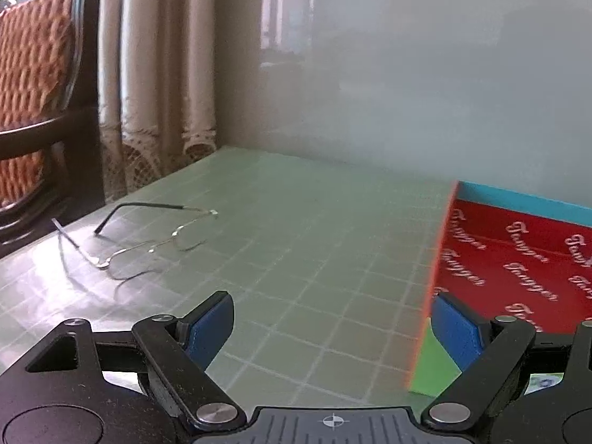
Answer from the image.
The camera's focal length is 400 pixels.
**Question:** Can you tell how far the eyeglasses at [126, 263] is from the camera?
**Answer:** 31.1 cm

